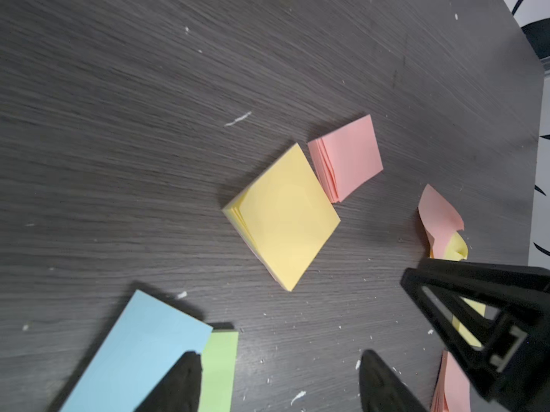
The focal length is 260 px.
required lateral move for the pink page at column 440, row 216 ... right
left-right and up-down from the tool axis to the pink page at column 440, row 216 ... 7.9 inches right, 1.9 inches down
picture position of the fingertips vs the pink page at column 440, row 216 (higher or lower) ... lower
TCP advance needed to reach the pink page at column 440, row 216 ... 8.6 inches
